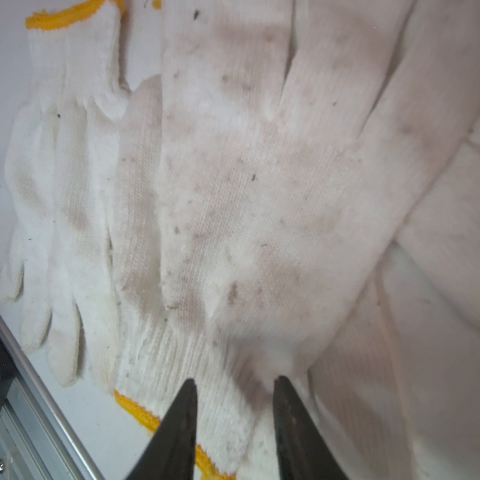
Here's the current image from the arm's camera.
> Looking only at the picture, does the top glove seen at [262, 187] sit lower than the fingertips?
nope
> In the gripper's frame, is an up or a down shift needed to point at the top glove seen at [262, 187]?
up
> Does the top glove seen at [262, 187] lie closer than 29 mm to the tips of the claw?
nope
